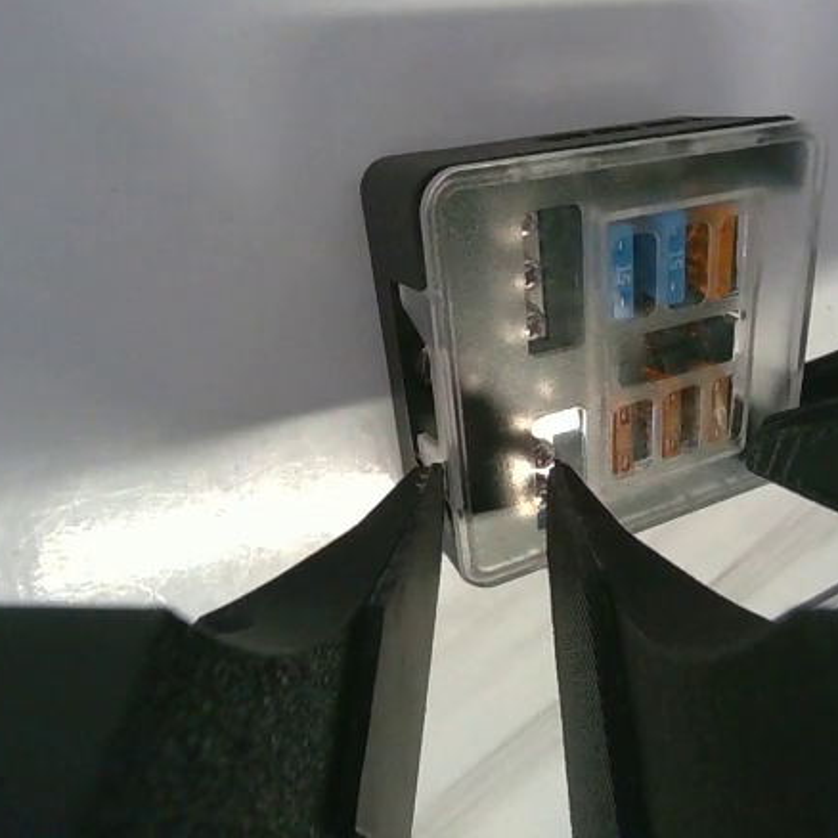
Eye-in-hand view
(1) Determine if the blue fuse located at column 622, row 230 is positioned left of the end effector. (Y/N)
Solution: N
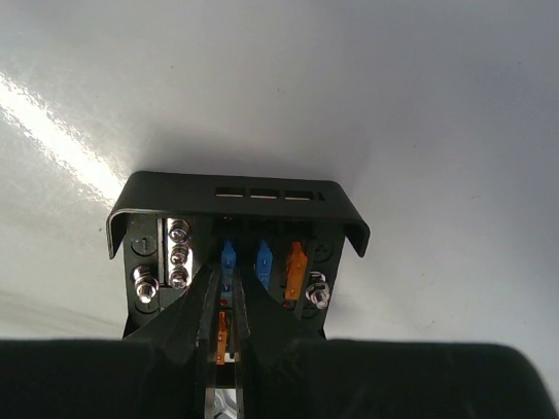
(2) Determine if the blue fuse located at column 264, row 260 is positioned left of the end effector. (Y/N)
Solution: N
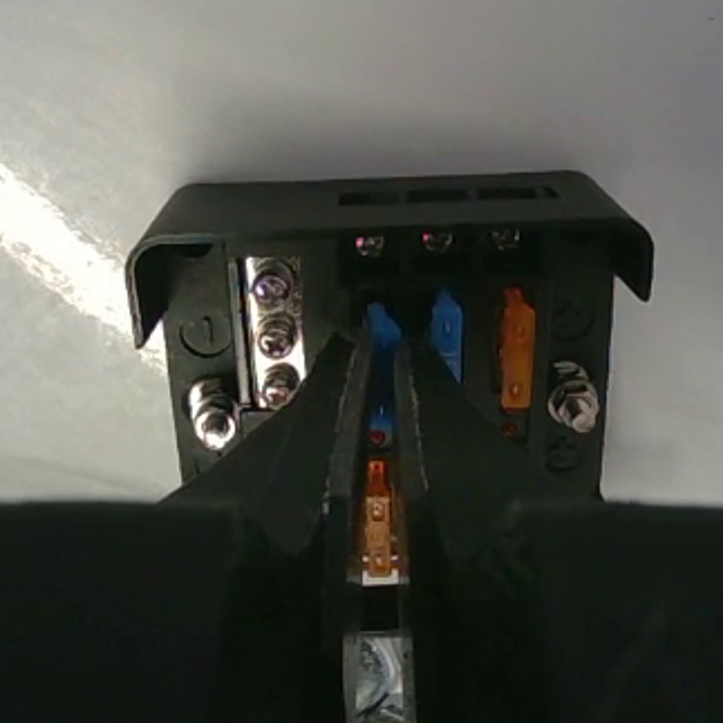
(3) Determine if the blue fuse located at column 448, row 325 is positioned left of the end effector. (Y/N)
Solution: N
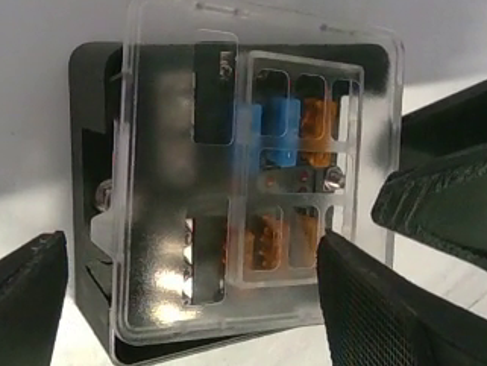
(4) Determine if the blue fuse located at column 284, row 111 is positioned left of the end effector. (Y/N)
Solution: N
